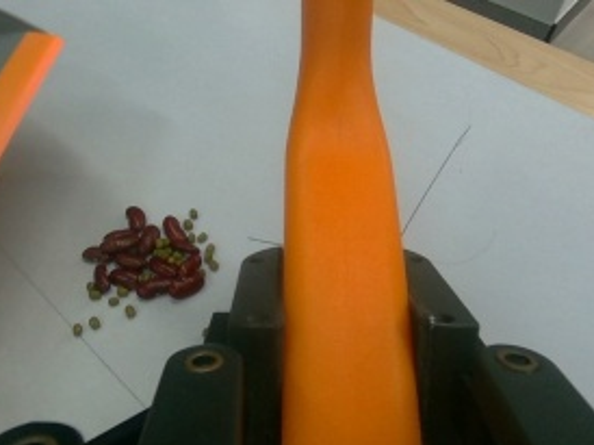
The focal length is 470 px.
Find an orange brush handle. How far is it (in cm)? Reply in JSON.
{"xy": [352, 437], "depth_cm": 7.3}
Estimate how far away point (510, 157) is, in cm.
26.9
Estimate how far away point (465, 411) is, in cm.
7.7
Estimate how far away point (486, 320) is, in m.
0.21
